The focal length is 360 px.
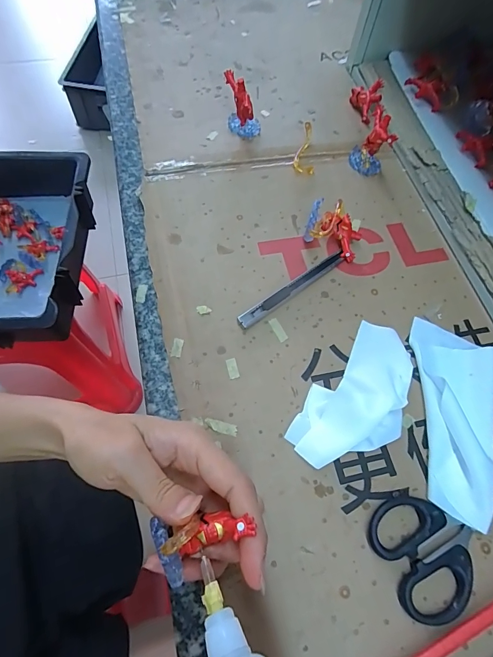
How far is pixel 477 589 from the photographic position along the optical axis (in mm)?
224

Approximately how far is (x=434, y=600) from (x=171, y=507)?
0.578ft

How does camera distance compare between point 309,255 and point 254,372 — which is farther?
point 309,255

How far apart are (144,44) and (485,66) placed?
430mm

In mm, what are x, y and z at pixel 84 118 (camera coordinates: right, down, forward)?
(-686, -888, 1516)

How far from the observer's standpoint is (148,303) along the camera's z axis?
0.998 ft

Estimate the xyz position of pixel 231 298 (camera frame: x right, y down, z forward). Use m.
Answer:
(-0.013, -0.025, 0.300)

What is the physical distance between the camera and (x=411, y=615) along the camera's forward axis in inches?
8.33

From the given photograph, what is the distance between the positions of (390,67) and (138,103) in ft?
1.007

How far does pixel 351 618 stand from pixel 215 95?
0.503 meters

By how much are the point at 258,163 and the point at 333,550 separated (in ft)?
1.128

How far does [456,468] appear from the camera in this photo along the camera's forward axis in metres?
0.250

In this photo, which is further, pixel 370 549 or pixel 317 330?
pixel 317 330

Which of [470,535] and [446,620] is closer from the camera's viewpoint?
[446,620]

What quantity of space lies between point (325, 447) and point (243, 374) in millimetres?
79

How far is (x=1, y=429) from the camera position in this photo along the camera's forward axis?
0.239 metres

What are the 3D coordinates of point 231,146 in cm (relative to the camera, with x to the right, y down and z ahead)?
(-1.6, -19.1, 37.7)

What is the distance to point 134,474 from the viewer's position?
18.7 centimetres

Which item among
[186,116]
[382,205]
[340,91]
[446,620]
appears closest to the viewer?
[446,620]

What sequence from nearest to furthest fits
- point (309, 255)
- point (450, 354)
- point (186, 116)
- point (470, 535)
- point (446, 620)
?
1. point (446, 620)
2. point (470, 535)
3. point (450, 354)
4. point (309, 255)
5. point (186, 116)

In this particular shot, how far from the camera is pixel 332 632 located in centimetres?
21.0

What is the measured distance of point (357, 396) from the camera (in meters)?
0.246

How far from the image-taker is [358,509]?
0.786 feet
